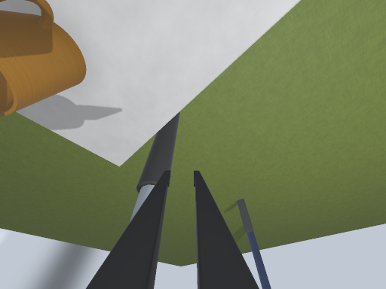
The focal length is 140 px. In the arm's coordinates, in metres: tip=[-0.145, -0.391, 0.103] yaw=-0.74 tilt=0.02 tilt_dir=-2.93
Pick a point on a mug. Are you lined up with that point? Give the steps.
Mug: at (35, 58)
Going straight down, the gripper lands at: (187, 103)
Gap right in the picture ≈ -0.157 m
Gap up in the picture ≈ 0.074 m
Picture right, in the arm's axes = (cos(yaw), sin(yaw)) = (cos(-0.74), sin(-0.74)) = (0.738, -0.674)
Picture up, in the arm's axes = (-sin(yaw), cos(yaw)) = (0.674, 0.738)
Move = gap right · picture right + gap up · picture up = -0.157 · (0.738, -0.674) + 0.074 · (0.674, 0.738) = (-0.066, 0.160) m
Goal = tip + move = (-0.145, -0.391) + (-0.066, 0.160) = (-0.211, -0.231) m
Length of the move = √((-0.066)² + 0.160²) = 0.173 m
Lined up (within 0.02 m)? 0.173 ≥ 0.02, so no
